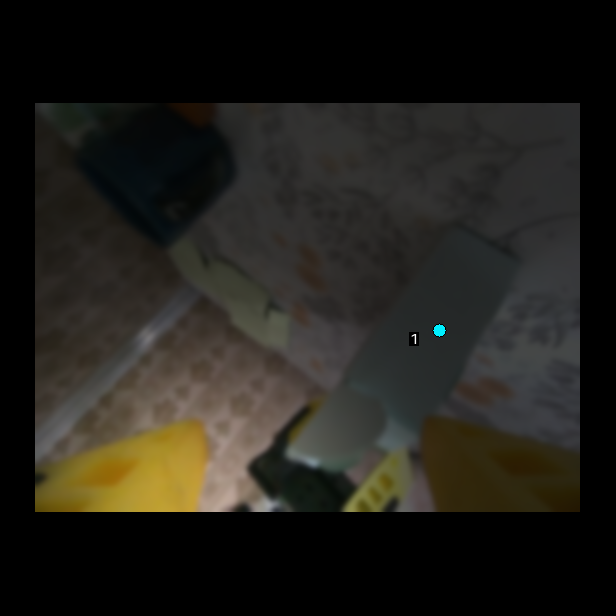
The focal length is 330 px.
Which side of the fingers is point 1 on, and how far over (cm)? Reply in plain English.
Around 5.7cm right.
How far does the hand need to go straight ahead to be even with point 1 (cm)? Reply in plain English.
6.1cm.
